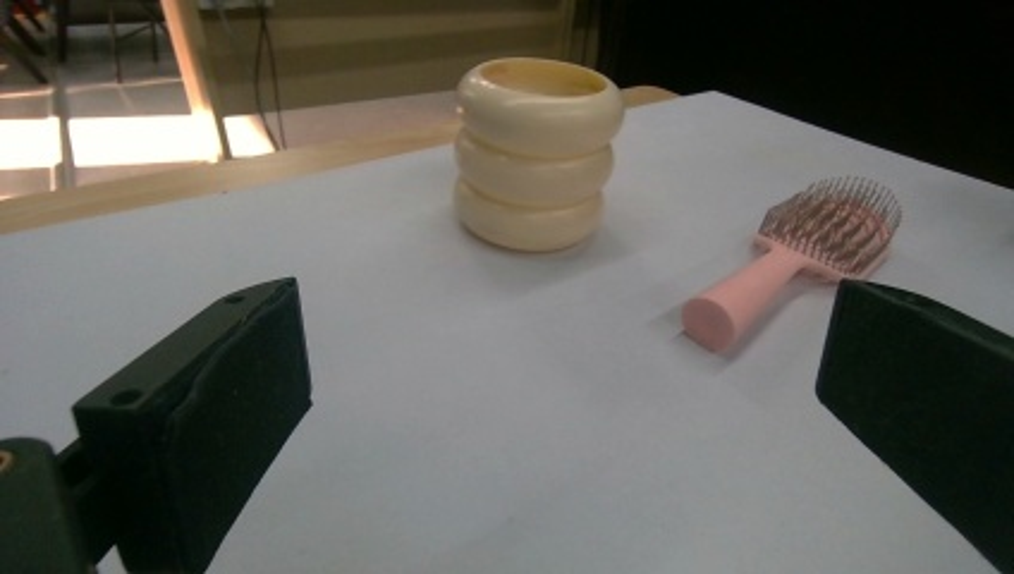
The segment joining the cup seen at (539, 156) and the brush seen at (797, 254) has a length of 172 millimetres.
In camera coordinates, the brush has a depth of 318 millimetres.
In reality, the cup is 96 millimetres wide.
